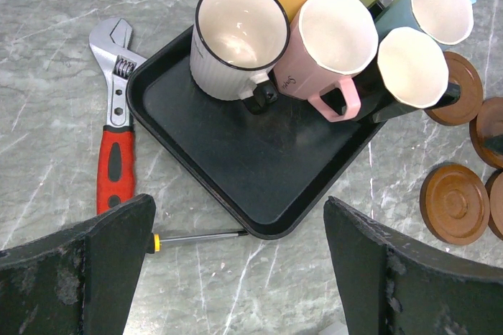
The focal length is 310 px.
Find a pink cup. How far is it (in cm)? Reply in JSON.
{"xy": [332, 49], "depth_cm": 30.1}
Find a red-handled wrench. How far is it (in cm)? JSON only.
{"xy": [118, 61], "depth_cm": 33.0}
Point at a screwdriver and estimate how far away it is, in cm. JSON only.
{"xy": [190, 239], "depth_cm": 33.4}
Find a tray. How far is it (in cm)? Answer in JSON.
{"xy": [269, 159], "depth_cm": 37.0}
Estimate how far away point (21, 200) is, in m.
0.30
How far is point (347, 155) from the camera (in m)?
0.38
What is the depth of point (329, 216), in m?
0.14
